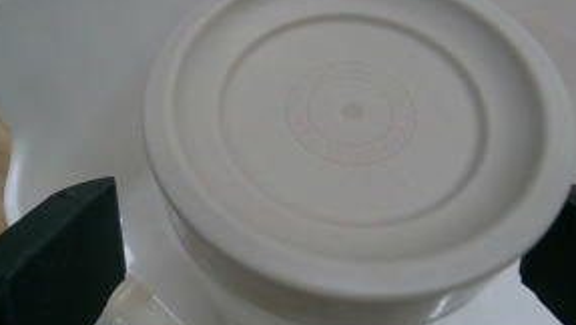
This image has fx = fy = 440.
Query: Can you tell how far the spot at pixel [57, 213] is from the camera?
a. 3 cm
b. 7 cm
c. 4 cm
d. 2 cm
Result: b
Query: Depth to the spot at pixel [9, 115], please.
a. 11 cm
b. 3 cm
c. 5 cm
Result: a
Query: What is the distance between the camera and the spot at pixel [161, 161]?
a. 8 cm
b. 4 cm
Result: a
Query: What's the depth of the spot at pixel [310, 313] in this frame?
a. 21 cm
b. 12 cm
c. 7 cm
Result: c
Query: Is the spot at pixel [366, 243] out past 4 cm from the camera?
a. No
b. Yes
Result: b
